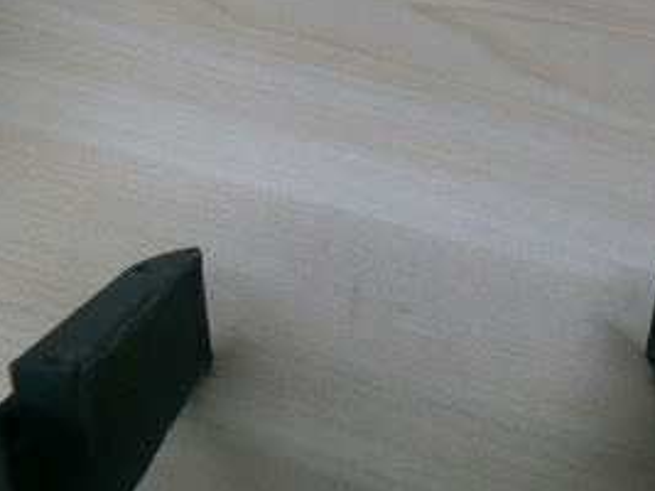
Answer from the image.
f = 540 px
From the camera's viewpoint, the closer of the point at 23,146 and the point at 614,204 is the point at 614,204.
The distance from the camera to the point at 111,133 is 13 centimeters.
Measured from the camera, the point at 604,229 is 11 centimeters away.
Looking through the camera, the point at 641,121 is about 12 centimeters away.
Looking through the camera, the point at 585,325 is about 10 centimeters away.
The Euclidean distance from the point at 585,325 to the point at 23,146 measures 13 centimeters.
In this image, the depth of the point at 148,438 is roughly 7 centimeters.
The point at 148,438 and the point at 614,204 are 10 centimeters apart.
